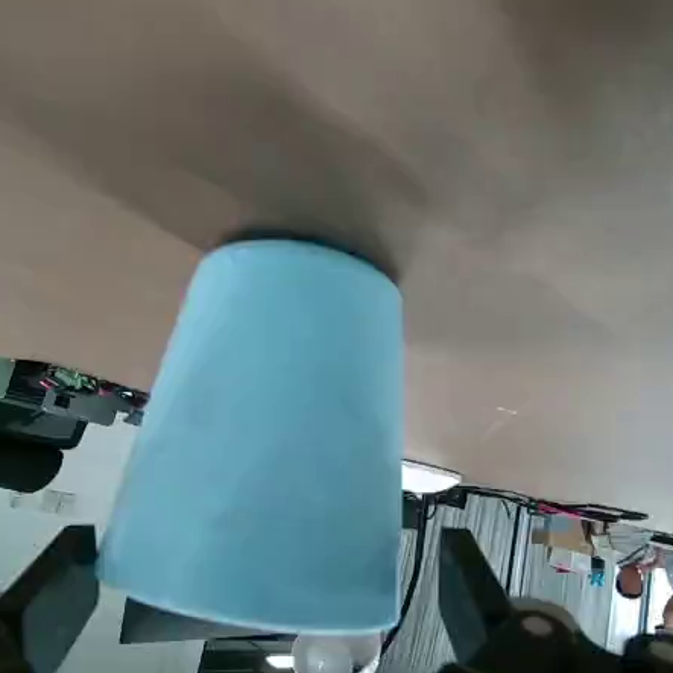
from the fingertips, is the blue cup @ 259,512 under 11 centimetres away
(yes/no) yes
